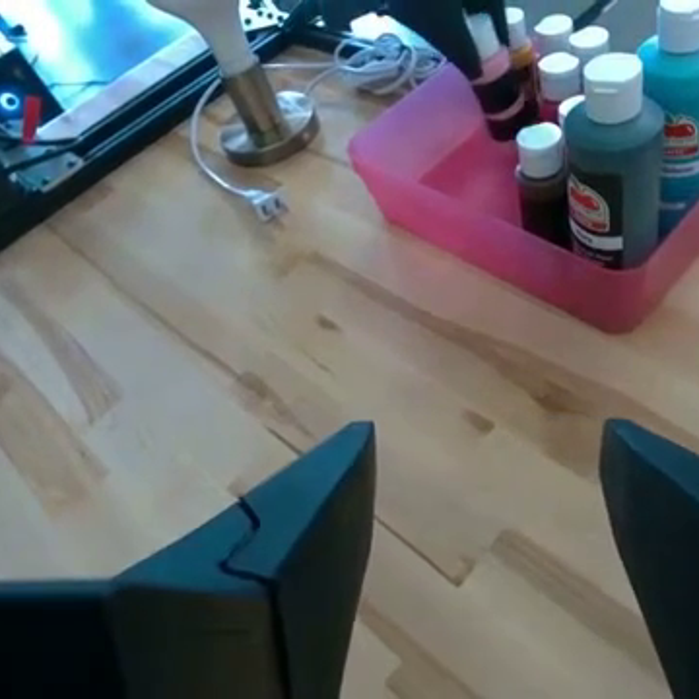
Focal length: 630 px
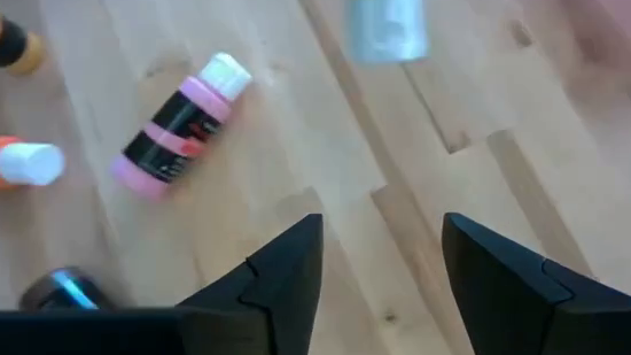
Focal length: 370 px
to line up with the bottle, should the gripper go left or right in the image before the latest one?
right
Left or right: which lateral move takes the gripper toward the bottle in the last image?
left
